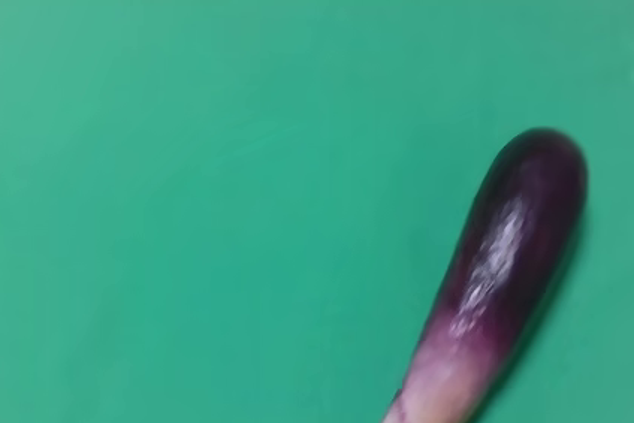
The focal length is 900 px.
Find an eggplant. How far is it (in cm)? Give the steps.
Location: (488, 301)
Opposite edges: (431, 313), (513, 349)
Apparent size = √((513 − 431)² + (349 − 313)²) = 90 px
Actual size ≈ 3.4 cm
Distance from the camera = focal length × actual size ÷ apparent size = 900 × 3.4 ÷ 90 = 34.0 cm
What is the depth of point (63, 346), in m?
0.36
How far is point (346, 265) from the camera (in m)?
0.38
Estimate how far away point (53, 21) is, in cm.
38.5
